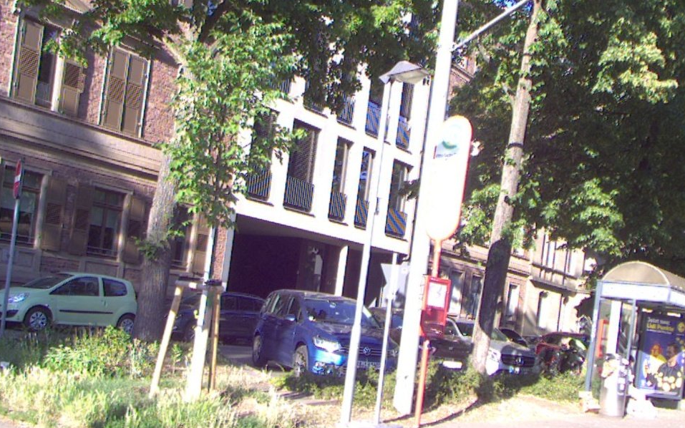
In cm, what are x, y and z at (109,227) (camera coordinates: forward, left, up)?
(2536, 842, -51)

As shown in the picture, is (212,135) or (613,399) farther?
(613,399)

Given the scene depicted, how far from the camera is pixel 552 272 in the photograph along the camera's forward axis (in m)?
45.7

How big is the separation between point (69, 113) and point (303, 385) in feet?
44.1

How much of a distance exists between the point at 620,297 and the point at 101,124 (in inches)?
589

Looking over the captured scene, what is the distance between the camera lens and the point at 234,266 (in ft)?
111

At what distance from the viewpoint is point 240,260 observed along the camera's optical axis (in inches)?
1326

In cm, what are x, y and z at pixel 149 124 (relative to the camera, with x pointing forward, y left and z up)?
(2231, 604, 264)

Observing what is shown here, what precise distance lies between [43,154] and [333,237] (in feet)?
42.8

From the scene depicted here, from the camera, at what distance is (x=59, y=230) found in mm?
19883

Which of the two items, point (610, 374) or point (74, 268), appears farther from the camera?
point (74, 268)

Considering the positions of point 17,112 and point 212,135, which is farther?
point 17,112

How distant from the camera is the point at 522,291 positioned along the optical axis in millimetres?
42210

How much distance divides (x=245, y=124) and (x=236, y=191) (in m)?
0.72

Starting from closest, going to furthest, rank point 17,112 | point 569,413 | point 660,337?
point 569,413, point 660,337, point 17,112

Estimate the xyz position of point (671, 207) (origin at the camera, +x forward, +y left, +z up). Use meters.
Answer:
(16.81, -7.64, 0.10)

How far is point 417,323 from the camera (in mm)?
10161

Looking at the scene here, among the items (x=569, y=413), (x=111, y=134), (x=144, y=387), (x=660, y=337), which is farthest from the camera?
(x=111, y=134)

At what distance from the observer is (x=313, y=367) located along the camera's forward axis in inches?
457

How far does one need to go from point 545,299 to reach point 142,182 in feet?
101

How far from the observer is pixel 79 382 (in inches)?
292

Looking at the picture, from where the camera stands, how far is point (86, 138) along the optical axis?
20676mm

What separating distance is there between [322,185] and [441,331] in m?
19.5
